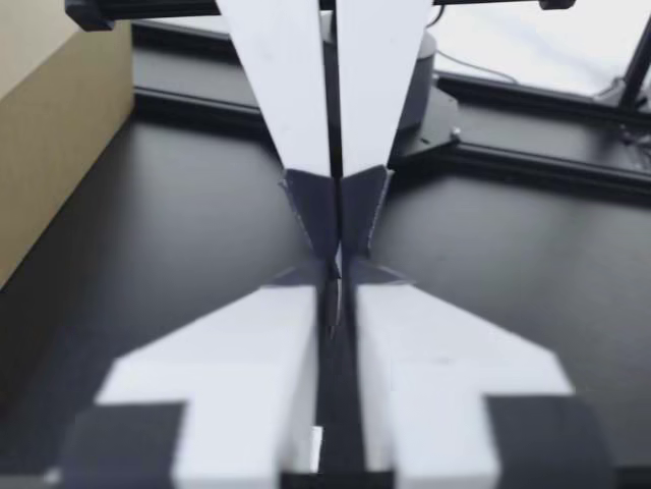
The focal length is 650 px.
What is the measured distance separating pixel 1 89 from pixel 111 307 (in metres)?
0.15

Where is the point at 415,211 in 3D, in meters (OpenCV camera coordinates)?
(0.061, -0.026, 0.564)

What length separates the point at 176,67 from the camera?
0.70 meters

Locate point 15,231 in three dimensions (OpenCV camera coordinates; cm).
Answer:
(-22.0, -0.6, 43.1)

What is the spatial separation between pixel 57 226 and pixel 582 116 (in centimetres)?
57.8

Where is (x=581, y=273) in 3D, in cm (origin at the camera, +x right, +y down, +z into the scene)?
(19.3, 2.7, 53.0)

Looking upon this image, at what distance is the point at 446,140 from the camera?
62.6 cm

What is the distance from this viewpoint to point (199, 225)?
508 millimetres

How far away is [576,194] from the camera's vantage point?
0.62 metres

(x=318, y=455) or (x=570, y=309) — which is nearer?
(x=318, y=455)

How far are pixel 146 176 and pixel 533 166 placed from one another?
0.36m

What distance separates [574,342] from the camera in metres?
0.47

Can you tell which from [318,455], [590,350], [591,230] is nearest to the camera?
[318,455]

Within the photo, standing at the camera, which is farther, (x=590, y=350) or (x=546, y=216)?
(x=546, y=216)

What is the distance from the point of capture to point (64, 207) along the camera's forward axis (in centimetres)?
50.0

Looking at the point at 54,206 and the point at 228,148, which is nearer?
the point at 54,206

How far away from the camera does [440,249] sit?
0.53m

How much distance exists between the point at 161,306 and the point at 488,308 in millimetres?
235

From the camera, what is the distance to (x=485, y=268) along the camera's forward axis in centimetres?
51.8

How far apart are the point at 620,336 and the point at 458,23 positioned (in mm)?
572

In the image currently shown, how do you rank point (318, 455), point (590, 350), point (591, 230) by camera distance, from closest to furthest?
point (318, 455), point (590, 350), point (591, 230)

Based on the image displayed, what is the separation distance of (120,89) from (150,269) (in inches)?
7.70

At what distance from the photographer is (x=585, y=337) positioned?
473 millimetres
